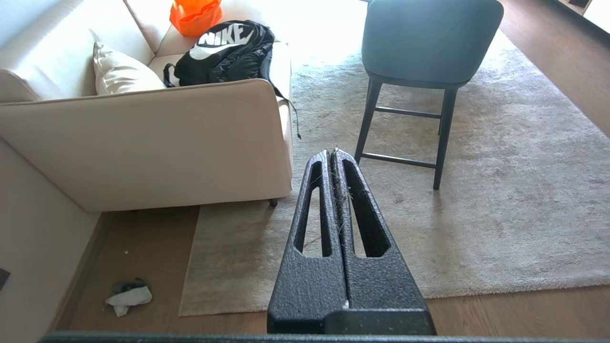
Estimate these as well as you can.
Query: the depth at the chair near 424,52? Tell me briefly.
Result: 3.1 feet or so.
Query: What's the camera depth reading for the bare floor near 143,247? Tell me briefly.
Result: Close to 4.3 feet.
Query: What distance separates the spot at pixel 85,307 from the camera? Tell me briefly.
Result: 3.8 feet, roughly.
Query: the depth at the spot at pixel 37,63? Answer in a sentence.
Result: Its depth is about 3.0 feet.
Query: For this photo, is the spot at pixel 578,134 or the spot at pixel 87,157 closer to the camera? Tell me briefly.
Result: Should be the spot at pixel 87,157.
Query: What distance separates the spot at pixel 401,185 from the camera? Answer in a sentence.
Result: I'd estimate 4.6 feet.
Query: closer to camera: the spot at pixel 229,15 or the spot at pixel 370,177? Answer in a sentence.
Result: The nearer one is the spot at pixel 370,177.
